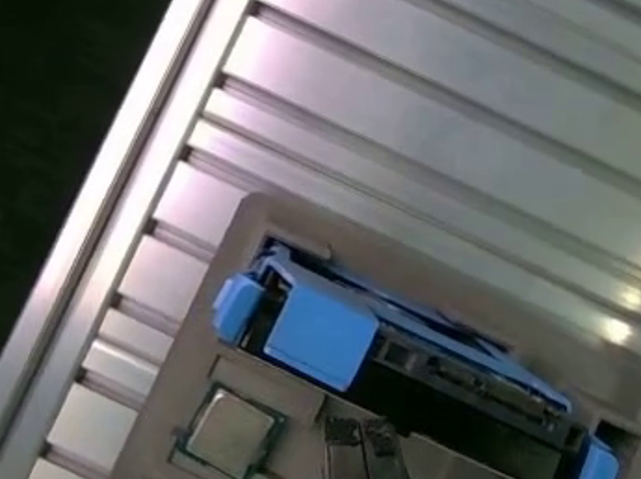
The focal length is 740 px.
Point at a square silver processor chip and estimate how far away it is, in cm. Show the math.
Pixel: (229, 435)
Opposite edges: (196, 416), (264, 453)
Size in the image = √((264 - 196)² + (453 - 416)²) = 77 px
Real size ≈ 3.6 cm
Distance = focal length × real size / size in the image = 740 × 3.6 / 77 = 34.6 cm
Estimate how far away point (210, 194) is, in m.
0.36
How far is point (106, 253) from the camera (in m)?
0.36
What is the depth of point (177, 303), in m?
0.36
